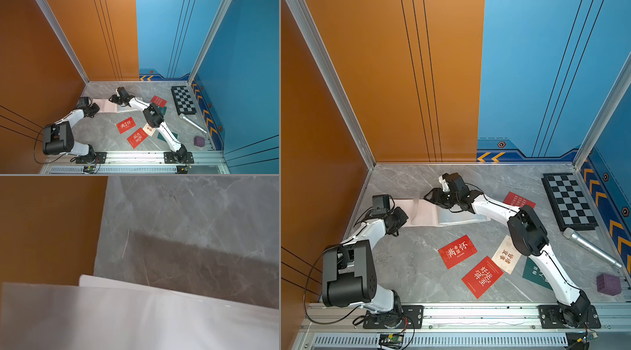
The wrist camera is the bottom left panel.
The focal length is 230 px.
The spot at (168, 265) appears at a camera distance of 22.9 centimetres.
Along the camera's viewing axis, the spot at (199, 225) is 19.9 centimetres out.
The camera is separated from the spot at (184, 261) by 20.9 centimetres.
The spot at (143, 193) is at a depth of 29.5 centimetres.
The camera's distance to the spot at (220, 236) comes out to 17.7 centimetres.
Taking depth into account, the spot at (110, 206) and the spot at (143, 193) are 10.3 centimetres apart.
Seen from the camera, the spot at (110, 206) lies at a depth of 38.6 centimetres.
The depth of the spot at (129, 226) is 31.7 centimetres.
